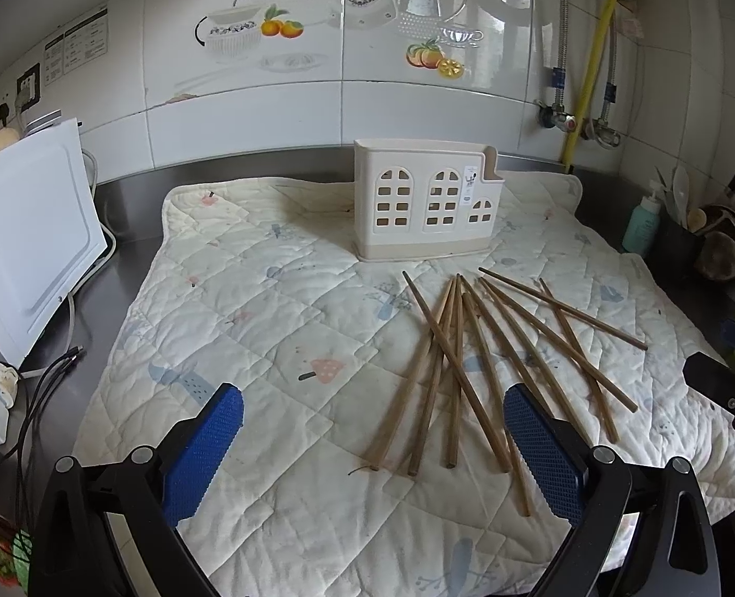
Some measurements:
[INFO] the surface at <300, 284> vs the surface at <518, 159> nearer: surface at <300, 284>
[INFO] measured depth of the surface at <268, 63> (millimetres): 376
[INFO] nearer to lens (the surface at <455, 540> / the surface at <99, 333>): surface at <455, 540>
